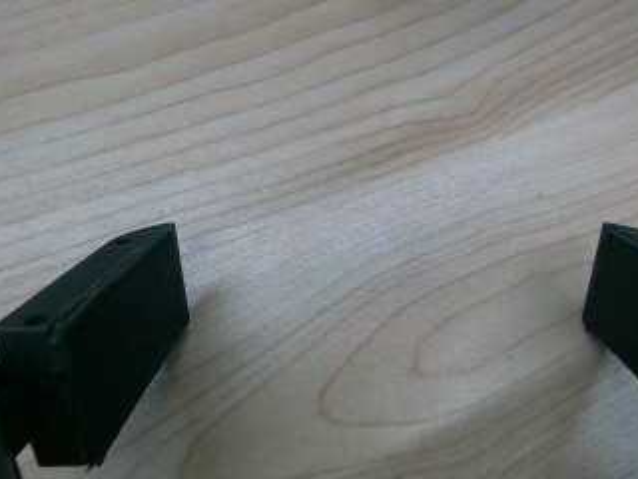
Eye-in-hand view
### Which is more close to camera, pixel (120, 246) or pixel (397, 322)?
pixel (120, 246)

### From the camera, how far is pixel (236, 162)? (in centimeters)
about 15.6 centimeters

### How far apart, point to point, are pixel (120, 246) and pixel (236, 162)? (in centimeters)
about 7.4 centimeters

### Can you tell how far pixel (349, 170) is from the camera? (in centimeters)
about 15.3 centimeters

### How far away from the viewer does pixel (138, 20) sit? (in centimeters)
about 19.1 centimeters

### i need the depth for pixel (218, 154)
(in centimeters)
about 15.8 centimeters

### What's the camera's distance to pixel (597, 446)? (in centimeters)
about 11.0 centimeters

